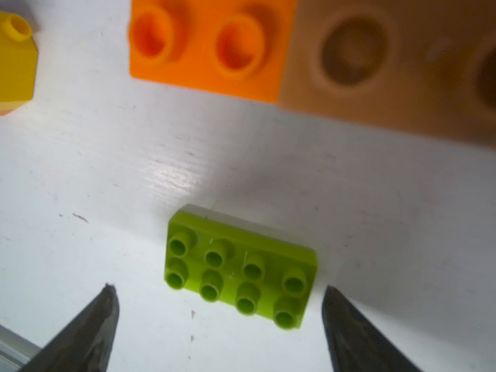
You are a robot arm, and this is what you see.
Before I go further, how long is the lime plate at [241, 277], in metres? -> 0.061 metres
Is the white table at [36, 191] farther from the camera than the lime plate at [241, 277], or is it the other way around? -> the white table
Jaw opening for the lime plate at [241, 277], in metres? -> 0.031 metres
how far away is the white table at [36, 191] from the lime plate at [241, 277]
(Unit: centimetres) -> 12.1 centimetres
